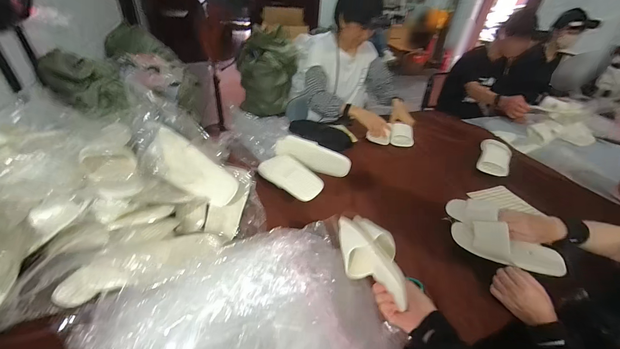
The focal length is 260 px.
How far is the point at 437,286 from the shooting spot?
1.951 feet

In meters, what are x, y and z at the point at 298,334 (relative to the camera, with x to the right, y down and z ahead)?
(-0.019, 0.275, 0.449)

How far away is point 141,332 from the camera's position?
0.442 meters

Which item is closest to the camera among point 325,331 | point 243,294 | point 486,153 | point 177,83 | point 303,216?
point 325,331

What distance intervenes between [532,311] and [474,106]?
1.635 m

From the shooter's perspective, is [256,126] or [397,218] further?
[256,126]

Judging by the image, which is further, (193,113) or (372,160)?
(193,113)

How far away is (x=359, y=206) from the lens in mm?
785

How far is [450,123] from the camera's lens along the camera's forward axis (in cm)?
135.1

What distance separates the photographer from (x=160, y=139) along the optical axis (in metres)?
0.693

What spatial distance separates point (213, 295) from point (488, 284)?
1.958 feet

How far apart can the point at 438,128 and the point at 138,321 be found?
53.05 inches

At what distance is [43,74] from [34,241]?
1259 millimetres

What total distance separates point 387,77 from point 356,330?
1252mm

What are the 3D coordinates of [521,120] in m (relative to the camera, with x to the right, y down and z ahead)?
(1.266, -0.322, 1.563)

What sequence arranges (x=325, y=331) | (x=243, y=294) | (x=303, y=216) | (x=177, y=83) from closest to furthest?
(x=325, y=331), (x=243, y=294), (x=303, y=216), (x=177, y=83)

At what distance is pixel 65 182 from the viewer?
1.797 feet

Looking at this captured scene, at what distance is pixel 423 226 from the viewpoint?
2.358ft

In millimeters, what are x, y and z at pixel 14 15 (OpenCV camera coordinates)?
(-1308, -703, 1158)

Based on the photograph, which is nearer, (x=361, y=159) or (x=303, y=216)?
(x=303, y=216)

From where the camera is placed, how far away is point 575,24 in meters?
1.724

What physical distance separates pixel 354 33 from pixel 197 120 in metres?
1.802

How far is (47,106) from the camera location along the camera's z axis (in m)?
1.355
